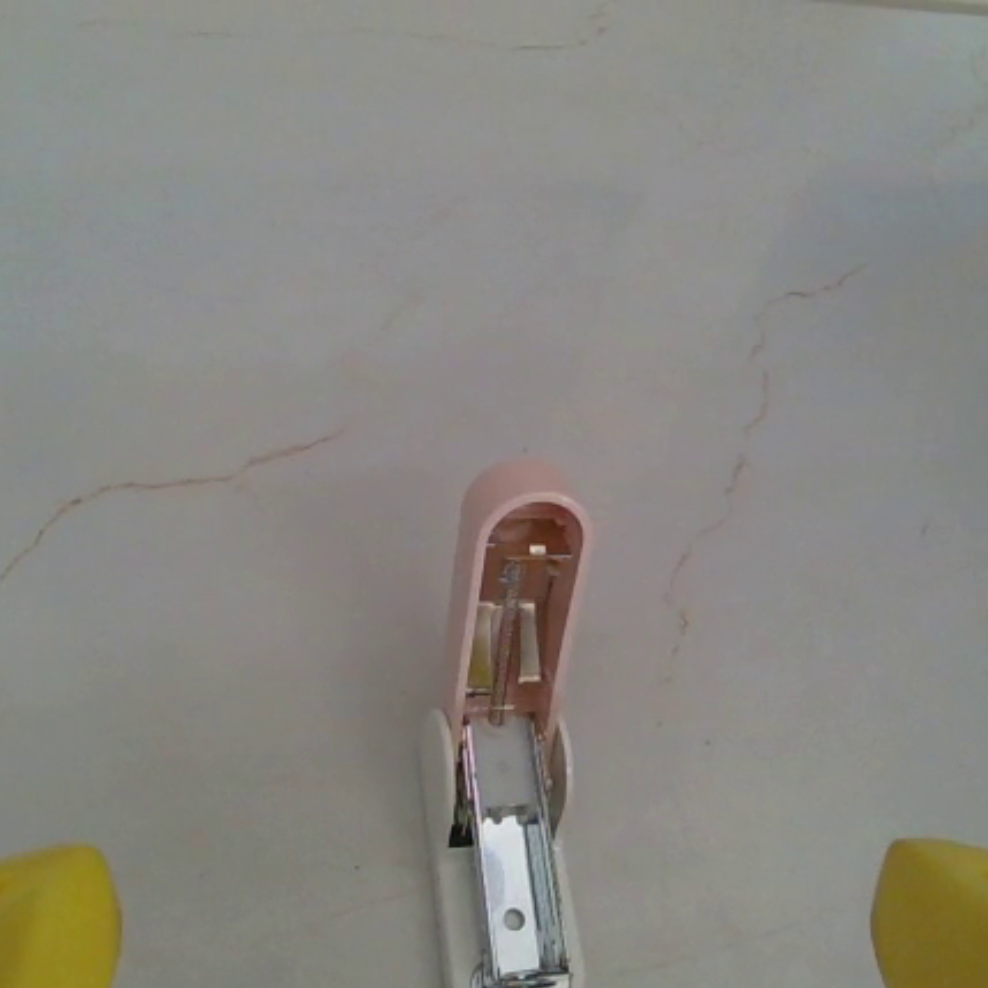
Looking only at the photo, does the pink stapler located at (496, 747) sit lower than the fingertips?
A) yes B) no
B

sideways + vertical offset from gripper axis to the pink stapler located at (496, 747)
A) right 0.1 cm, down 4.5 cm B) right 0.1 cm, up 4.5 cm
A

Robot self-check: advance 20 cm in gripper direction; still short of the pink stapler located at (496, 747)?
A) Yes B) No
B

